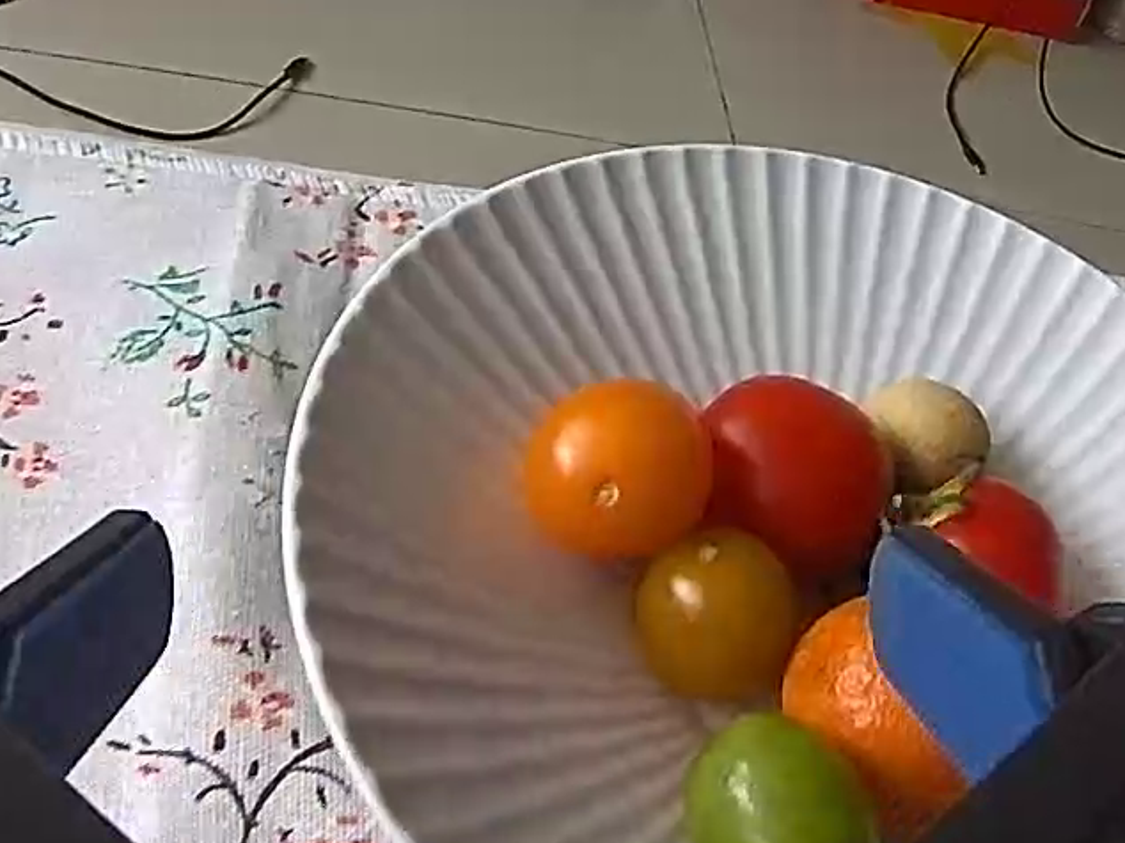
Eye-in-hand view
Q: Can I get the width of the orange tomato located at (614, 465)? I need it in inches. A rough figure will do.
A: 1
